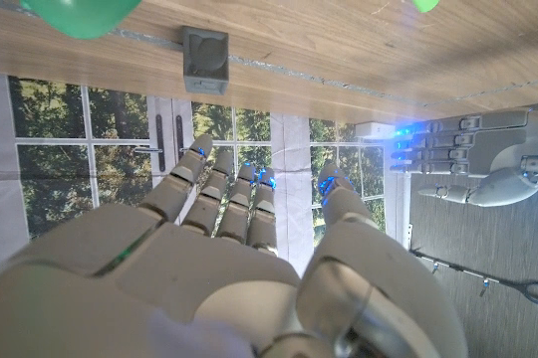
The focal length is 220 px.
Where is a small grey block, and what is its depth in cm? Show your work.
Location: (205, 57)
Edges: (183, 61), (228, 61)
Size in the image = 228 − 183 = 45 px
Real size ≈ 5.2 cm
Distance from the camera = focal length × real size ÷ size in the image = 220 × 5.2 ÷ 45 = 25.4 cm
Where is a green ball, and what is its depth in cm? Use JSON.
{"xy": [79, 15], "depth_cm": 13.7}
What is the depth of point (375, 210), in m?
0.905
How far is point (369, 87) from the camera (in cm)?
45.0
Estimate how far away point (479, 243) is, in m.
1.536
